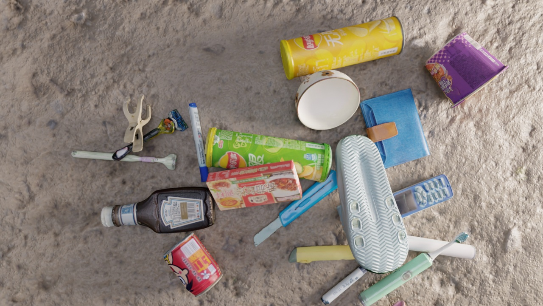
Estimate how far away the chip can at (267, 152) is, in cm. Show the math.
Opposite edges: (205, 146), (331, 163)
Actual size across the line of sight ≈ 22.6 cm
Size in the image = √((331 − 205)² + (163 − 146)²) = 127 px
Focal length ≈ 390 px
Distance from the camera = focal length × actual size ÷ size in the image = 390 × 22.6 ÷ 127 = 69.4 cm
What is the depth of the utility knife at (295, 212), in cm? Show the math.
Opposite edges: (253, 241), (336, 177)
Actual size across the line of sight ≈ 19.2 cm
Size in the image = √((336 − 253)² + (241 − 177)²) = 105 px
Distance from the camera = focal length × actual size ÷ size in the image = 390 × 19.2 ÷ 105 = 71.3 cm
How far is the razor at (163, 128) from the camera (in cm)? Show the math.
Opposite edges: (115, 160), (181, 116)
Actual size across the line of sight ≈ 14.3 cm
Size in the image = √((181 − 115)² + (160 − 116)²) = 79 px
Distance from the camera = focal length × actual size ÷ size in the image = 390 × 14.3 ÷ 79 = 70.6 cm
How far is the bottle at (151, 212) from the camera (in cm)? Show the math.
Opposite edges: (100, 215), (214, 207)
Actual size across the line of sight ≈ 20.4 cm
Size in the image = √((214 − 100)² + (215 − 207)²) = 114 px
Distance from the camera = focal length × actual size ÷ size in the image = 390 × 20.4 ÷ 114 = 69.8 cm
